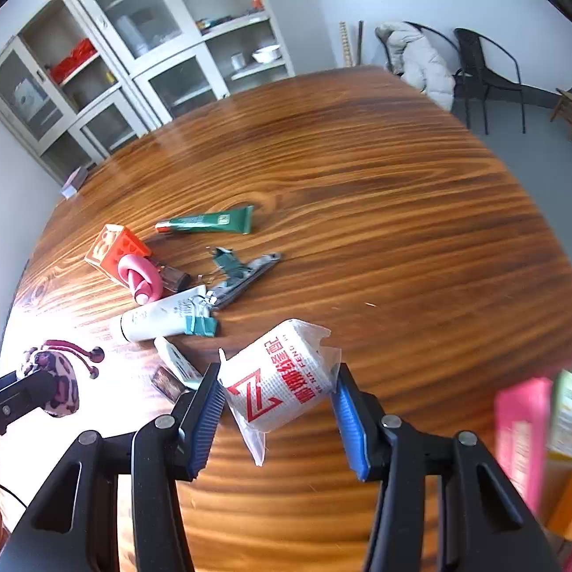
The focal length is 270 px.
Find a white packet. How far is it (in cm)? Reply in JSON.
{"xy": [283, 374], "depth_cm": 9.7}
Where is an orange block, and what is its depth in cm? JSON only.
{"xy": [115, 241], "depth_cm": 24.8}
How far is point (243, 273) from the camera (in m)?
0.23
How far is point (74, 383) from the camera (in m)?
0.13
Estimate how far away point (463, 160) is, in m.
0.23
